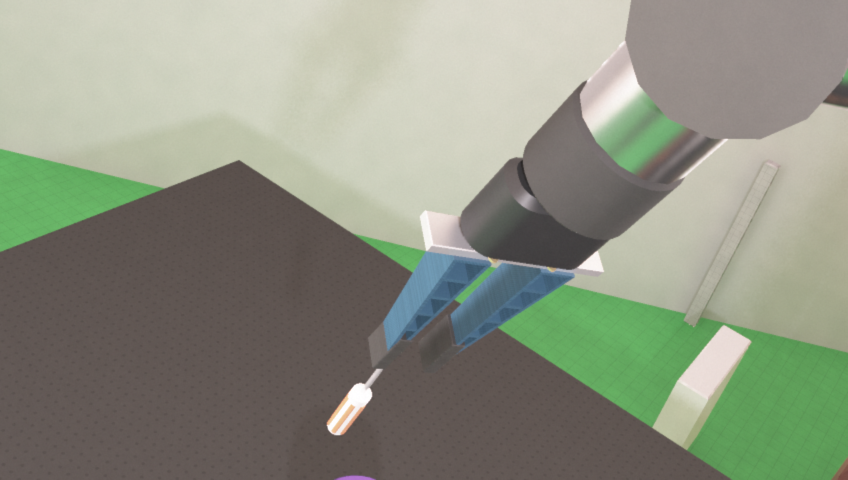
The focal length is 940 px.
Could you check if the screwdriver at pixel 351,406 is closer to the camera than 38 cm? Return a boolean.
False
Depth-wise, the spot at 175,338 or the spot at 633,112: which comes first? Reply in plain English.
Looking at the spot at 175,338 and the spot at 633,112, what sits nearer the lens is the spot at 633,112.
From this vantage point, how far off is the spot at 776,99? Reply in plain English.
The distance between the camera and the spot at 776,99 comes out to 31.0 cm.
What's the range from the camera to the spot at 467,28? Reply in plain English.
The distance from the camera to the spot at 467,28 is 257.3 cm.
Estimate the distance between the camera and the spot at 580,77. Reply in plain English.
The camera is separated from the spot at 580,77 by 263.0 cm.
